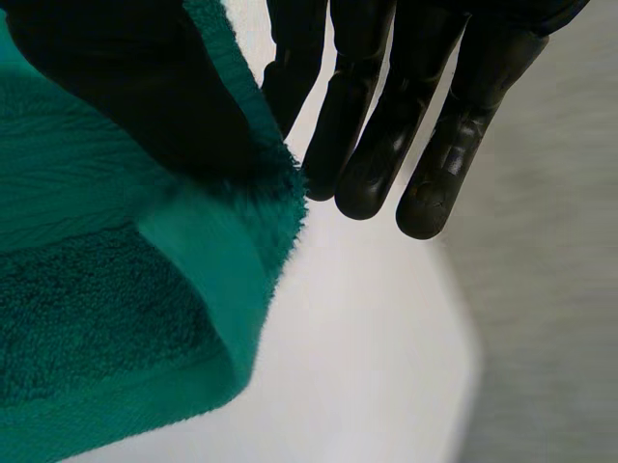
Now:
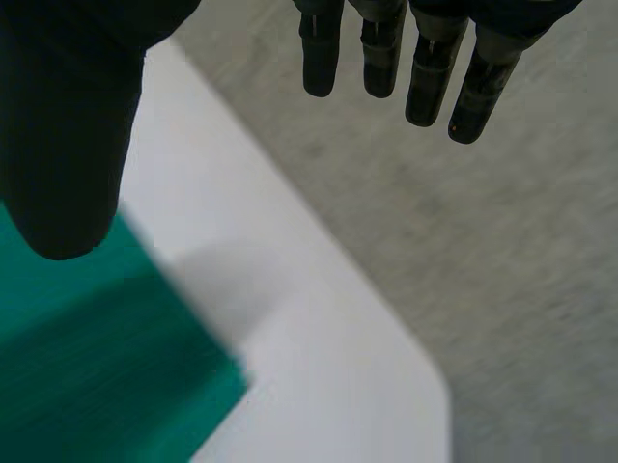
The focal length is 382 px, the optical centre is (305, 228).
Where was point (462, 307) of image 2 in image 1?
[521, 291]
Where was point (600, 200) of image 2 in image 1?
out of view
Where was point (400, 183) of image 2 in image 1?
[500, 146]
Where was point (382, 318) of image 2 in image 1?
[436, 278]
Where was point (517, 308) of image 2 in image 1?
[582, 309]
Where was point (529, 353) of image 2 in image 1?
[577, 358]
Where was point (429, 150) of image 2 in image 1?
[546, 118]
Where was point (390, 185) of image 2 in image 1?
[489, 146]
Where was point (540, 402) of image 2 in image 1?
[569, 407]
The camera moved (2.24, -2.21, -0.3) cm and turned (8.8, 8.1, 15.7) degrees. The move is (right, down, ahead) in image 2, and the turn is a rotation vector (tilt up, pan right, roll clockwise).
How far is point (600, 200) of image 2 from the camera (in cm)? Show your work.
In image 1: out of view, so can't triangulate
Depth ≈ 51.1 cm
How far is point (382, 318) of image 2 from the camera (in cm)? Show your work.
In image 1: (436, 278)
Lens distortion: small
With the camera's turn undone = (436, 278) rotated by (-8.8, -8.1, -15.7) degrees = (397, 305)
Disparity in x = 397 - 382 = 15 px
Pixels from centre = 397 - 305 = 92 px
Depth = (focal length · move right - pixels from centre · move ahead) / disparity = (382 · 2.24 - 92 · (-0.3)) / 15 = (855.68 - (-27.6)) / 15 = 883.28 / 15 = 58.9 cm
